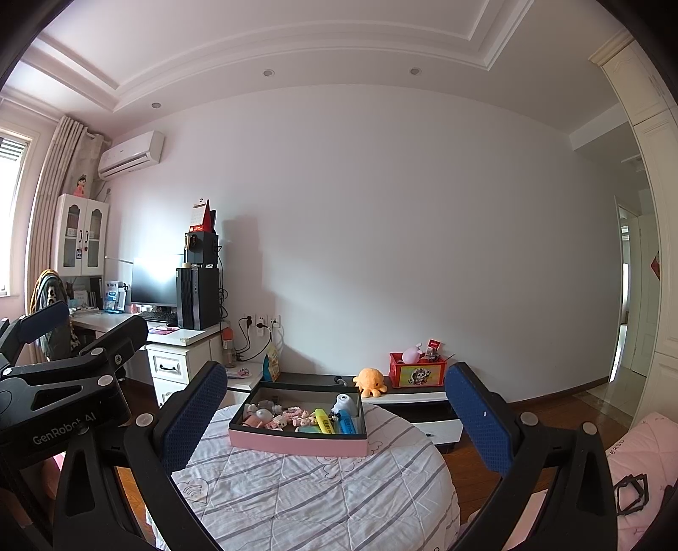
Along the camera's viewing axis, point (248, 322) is 168.0 centimeters out.
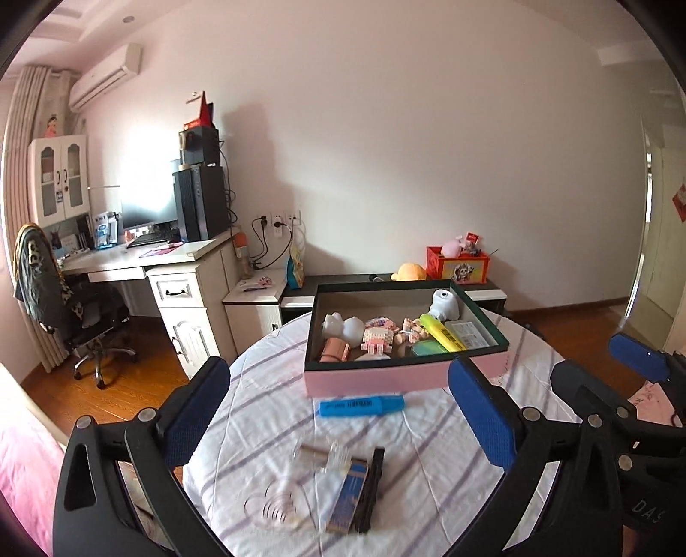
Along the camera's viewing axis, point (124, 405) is 100.4 centimeters out.
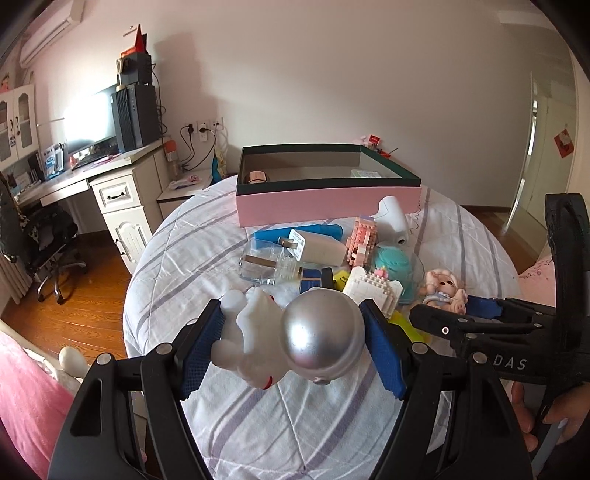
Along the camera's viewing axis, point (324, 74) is 114.5 centimeters out.
